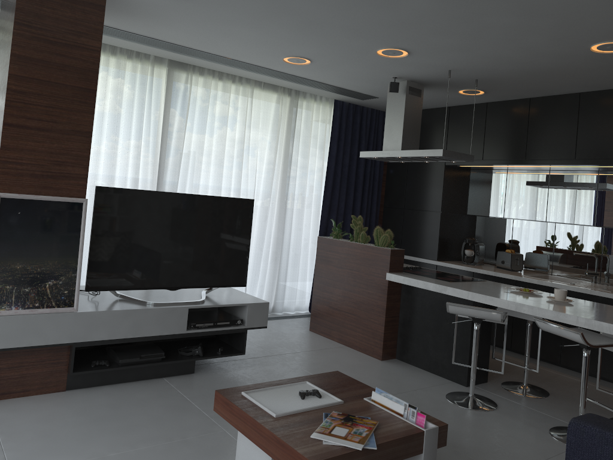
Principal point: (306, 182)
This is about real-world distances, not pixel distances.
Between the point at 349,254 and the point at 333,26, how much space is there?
2214mm

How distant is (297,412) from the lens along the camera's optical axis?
244 cm

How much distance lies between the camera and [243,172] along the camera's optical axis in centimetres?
572

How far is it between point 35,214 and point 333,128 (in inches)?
152

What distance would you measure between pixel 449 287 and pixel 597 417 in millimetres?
1766

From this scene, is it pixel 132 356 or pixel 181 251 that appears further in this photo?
pixel 181 251

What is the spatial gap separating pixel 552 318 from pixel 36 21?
367 cm

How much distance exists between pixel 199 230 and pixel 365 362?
181cm

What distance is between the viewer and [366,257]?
4820 millimetres

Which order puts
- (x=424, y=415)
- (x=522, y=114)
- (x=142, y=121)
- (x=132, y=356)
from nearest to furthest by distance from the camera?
(x=424, y=415)
(x=132, y=356)
(x=142, y=121)
(x=522, y=114)

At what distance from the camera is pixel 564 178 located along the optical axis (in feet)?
17.9

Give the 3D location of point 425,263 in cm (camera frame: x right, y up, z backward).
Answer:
(140, -94, -619)

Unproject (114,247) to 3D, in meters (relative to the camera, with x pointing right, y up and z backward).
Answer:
(-1.31, -0.44, -3.60)

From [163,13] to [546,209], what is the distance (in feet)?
14.0

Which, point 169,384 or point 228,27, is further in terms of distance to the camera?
point 228,27

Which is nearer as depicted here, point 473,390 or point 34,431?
point 34,431

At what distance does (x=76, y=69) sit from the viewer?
3284mm

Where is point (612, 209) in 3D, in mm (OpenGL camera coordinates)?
(2926, -254, -5062)

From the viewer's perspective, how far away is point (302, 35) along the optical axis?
13.1 ft

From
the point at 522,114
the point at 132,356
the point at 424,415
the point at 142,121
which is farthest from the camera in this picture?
the point at 522,114

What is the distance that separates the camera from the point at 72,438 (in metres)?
2.71

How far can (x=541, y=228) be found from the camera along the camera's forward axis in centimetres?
581

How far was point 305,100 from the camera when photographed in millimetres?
6219
